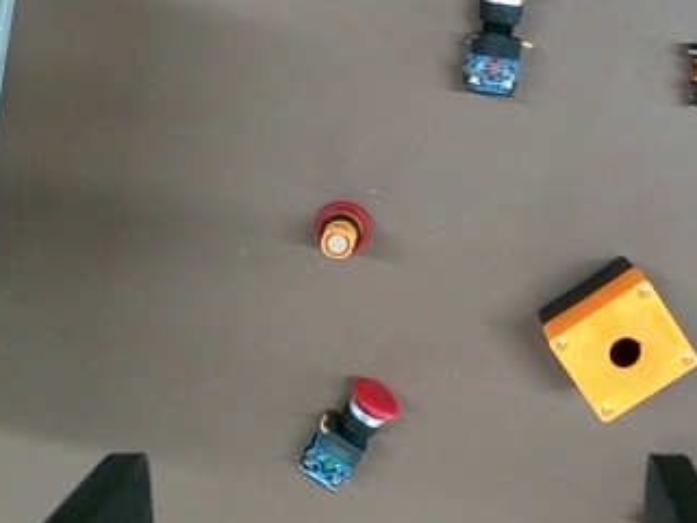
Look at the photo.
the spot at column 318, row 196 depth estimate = 59.8 centimeters
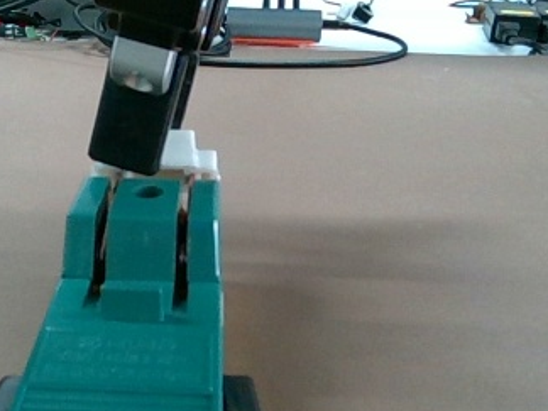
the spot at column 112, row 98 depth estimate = 17.3 centimeters
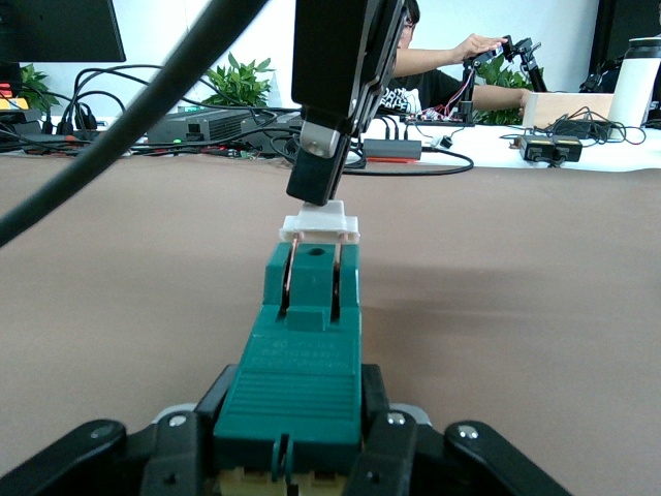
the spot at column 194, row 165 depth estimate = 58.1 centimeters
